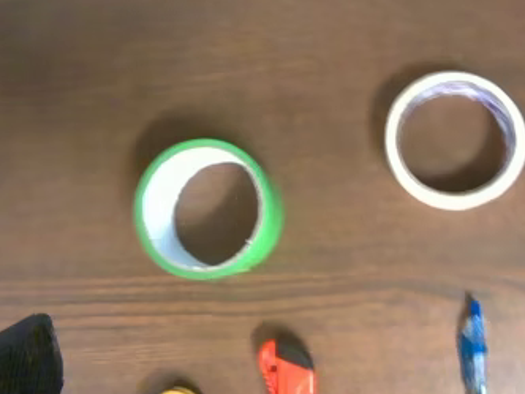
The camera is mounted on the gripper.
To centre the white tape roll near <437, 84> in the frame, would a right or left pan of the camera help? Right.
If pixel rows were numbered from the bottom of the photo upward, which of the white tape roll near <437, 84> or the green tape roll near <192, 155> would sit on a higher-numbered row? The white tape roll.
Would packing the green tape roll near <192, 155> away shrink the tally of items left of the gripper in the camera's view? Yes.
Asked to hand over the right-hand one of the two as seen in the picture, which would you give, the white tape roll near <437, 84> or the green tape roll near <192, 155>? The white tape roll.
